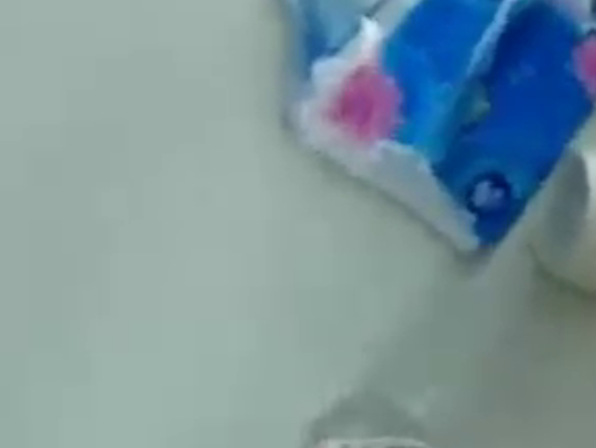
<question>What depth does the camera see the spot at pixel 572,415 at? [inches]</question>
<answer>6.7</answer>
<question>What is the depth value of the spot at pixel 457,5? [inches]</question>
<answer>6.9</answer>
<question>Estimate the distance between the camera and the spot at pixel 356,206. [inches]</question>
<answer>7.6</answer>
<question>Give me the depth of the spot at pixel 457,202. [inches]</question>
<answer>6.3</answer>
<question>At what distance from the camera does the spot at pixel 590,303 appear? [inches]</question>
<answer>6.9</answer>
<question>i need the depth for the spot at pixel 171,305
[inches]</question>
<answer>7.7</answer>
